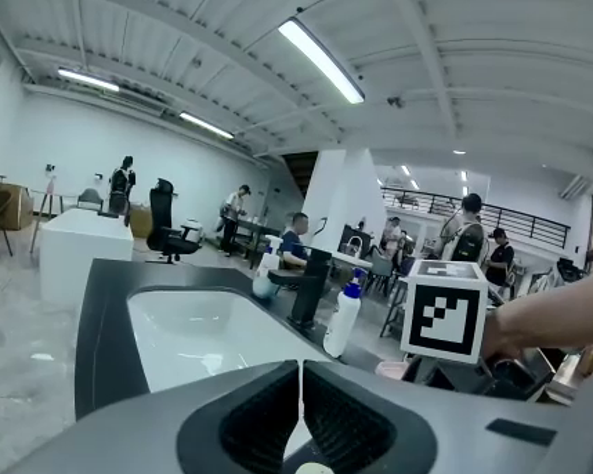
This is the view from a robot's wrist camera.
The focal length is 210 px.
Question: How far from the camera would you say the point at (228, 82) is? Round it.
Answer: 2.85 m.

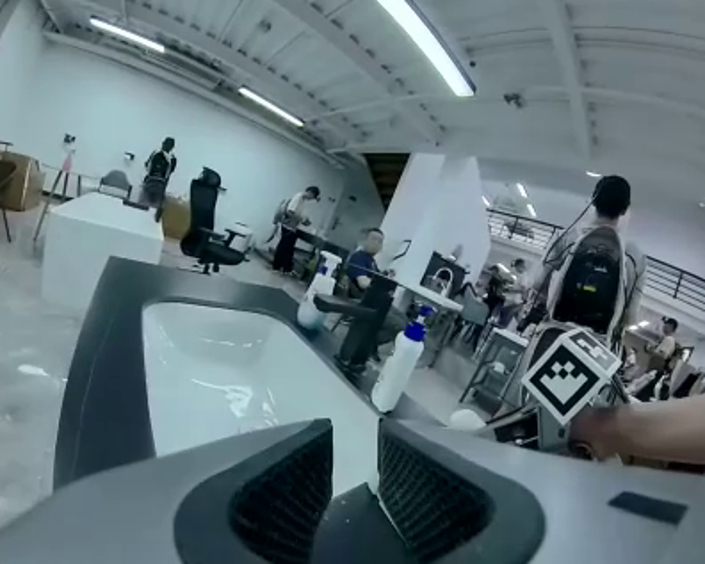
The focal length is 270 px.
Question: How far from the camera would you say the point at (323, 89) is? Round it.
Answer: 3.42 m.

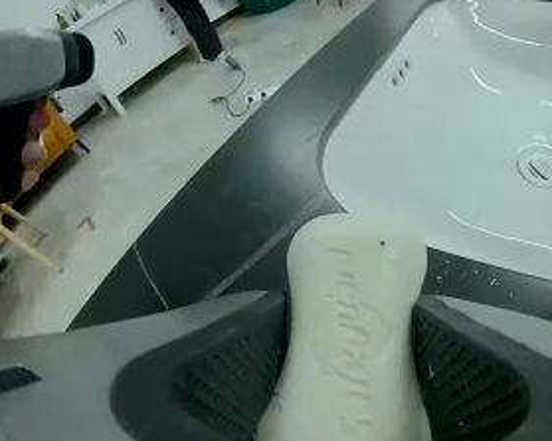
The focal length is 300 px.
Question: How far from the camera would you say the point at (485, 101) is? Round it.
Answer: 0.31 m.

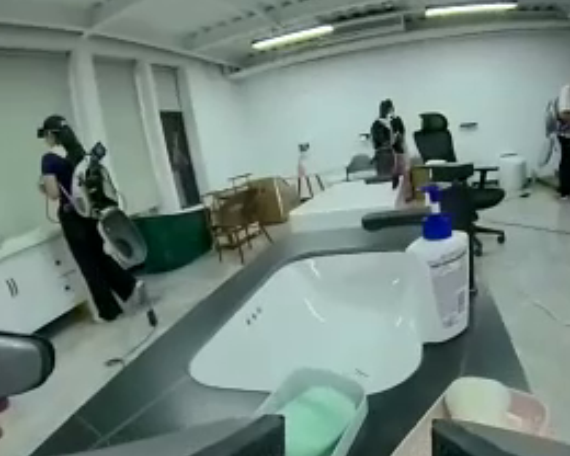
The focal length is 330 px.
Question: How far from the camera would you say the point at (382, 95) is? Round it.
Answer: 4.73 m.

